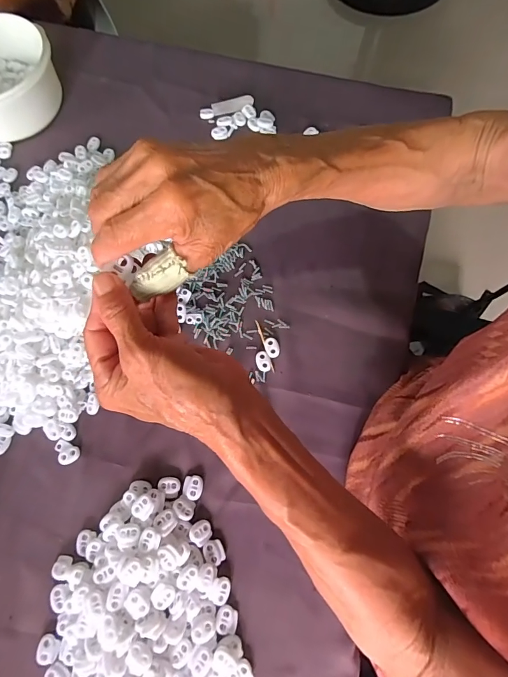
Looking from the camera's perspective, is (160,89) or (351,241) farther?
(160,89)

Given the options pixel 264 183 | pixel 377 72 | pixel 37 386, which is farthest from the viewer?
pixel 377 72

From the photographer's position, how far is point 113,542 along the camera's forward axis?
36.1 centimetres

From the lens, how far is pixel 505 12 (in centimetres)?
120.0

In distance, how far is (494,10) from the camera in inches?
47.43

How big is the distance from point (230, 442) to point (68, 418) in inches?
9.87

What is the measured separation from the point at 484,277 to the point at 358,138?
2.976 feet

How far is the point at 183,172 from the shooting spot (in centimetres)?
19.0

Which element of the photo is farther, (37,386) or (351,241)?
(351,241)

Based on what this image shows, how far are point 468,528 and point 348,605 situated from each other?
0.092 m

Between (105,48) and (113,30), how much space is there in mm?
493

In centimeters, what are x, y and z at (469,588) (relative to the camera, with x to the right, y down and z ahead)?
(11.9, 14.0, 23.5)

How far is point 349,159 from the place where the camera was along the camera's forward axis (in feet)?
0.854

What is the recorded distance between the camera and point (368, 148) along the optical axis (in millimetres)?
272

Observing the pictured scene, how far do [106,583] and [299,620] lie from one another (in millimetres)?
178

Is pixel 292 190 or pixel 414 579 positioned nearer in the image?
pixel 292 190

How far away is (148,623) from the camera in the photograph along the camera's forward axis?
0.344m

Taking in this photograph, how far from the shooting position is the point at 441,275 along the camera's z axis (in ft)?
3.488

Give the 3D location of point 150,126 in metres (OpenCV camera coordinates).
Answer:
(-0.149, -0.302, 0.521)

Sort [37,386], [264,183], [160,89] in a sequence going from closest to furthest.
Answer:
[264,183] < [37,386] < [160,89]

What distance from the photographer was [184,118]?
1.718ft

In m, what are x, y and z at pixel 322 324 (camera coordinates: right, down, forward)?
(0.075, -0.018, 0.447)

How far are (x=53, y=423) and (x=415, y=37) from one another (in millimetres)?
1617
